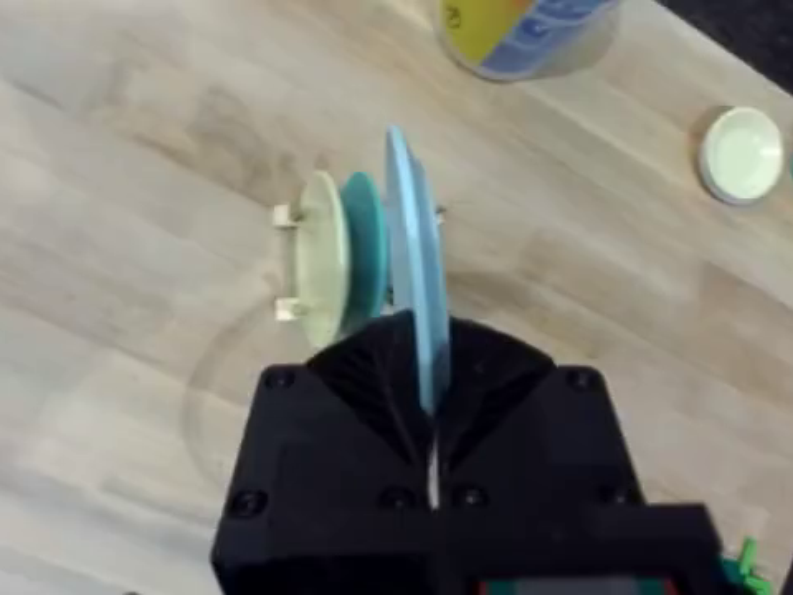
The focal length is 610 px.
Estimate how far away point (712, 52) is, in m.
0.543
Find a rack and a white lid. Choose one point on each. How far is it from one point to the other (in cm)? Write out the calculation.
Rack: at (288, 218), depth ≈ 43.4 cm
White lid: at (742, 152), depth ≈ 53.2 cm
Difference in the image plane ≈ 38.4 cm
Depth difference = 53.2 − 43.4 = 9.8 cm
Total distance = √(difference in the image plane² + depth difference²) = √(38.4² + 9.8²) = 39.6 cm
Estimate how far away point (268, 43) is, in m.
0.446
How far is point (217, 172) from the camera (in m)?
0.437
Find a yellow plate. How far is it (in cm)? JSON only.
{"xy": [324, 263], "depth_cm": 38.6}
